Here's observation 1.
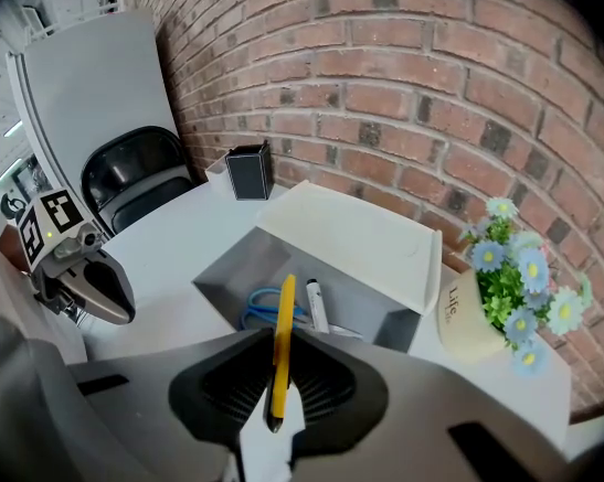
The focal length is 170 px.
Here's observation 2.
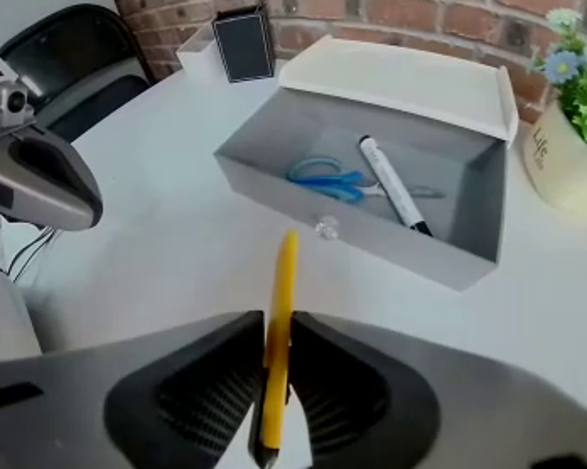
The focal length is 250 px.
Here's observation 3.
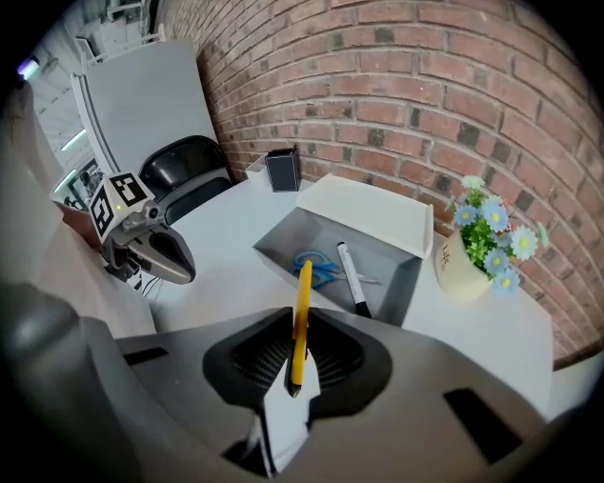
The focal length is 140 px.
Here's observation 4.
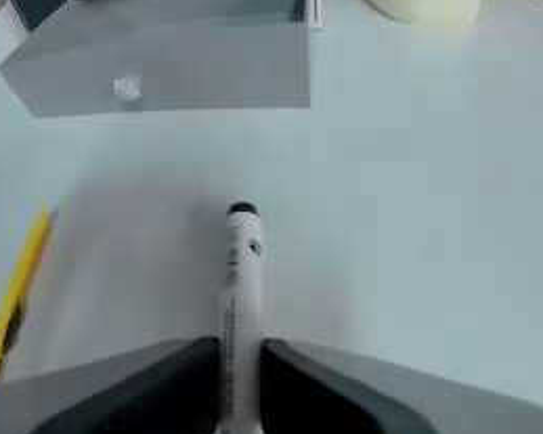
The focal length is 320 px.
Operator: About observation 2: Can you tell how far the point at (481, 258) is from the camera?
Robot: 0.140 m.
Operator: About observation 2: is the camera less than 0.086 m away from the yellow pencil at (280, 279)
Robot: No.
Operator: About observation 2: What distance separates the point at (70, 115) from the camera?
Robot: 0.500 m.
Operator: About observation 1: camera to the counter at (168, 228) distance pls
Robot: 0.337 m.
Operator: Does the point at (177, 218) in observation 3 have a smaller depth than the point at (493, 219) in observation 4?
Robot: No.
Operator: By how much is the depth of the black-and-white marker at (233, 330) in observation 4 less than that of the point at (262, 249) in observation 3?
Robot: 0.127 m.
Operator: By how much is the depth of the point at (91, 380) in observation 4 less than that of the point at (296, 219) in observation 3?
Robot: 0.214 m.
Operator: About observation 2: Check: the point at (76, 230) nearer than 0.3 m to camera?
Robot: Yes.
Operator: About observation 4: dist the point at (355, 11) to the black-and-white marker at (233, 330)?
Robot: 0.306 m.
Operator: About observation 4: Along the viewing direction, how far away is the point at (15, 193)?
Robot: 0.177 m.
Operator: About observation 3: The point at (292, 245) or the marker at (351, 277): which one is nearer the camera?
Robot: The marker at (351, 277).
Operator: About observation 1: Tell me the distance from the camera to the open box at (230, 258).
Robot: 0.215 m.
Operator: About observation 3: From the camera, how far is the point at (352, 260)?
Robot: 0.253 m.
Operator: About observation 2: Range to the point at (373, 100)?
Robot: 0.218 m.
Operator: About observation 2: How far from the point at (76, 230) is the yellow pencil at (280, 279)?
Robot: 0.156 m.
